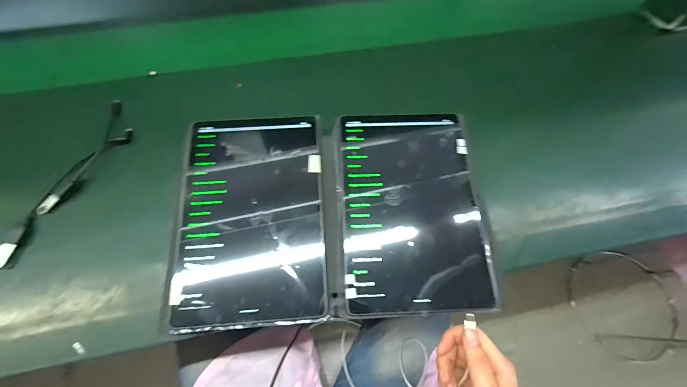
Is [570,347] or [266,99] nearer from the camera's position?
[266,99]

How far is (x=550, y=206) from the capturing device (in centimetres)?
100.9

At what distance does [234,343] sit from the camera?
0.520m

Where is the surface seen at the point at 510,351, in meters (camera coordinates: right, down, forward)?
(0.570, 0.541, 0.990)

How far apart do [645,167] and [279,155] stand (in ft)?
3.254

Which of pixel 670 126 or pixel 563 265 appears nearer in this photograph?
pixel 670 126

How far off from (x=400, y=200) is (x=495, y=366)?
0.629 ft

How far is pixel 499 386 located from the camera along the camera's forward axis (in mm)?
258

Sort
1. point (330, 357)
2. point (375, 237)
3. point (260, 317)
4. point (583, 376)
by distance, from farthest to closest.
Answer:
point (583, 376) → point (330, 357) → point (375, 237) → point (260, 317)

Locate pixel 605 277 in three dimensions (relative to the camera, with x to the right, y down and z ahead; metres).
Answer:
(0.977, 0.312, 1.078)

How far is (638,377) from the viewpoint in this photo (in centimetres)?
96.6

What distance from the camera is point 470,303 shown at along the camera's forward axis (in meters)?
0.321

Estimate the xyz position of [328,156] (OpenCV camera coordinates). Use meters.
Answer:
(-0.020, -0.048, 0.380)

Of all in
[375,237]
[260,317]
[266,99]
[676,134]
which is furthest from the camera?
[676,134]

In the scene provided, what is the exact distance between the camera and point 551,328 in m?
1.047

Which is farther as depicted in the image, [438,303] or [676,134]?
[676,134]

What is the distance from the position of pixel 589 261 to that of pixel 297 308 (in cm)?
126.8

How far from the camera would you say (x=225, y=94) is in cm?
46.6

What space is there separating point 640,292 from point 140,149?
1569 millimetres

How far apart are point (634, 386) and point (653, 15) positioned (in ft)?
3.727

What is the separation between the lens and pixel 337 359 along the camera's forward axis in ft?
1.899

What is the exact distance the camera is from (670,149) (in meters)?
0.722

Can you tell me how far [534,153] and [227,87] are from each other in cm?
98.6
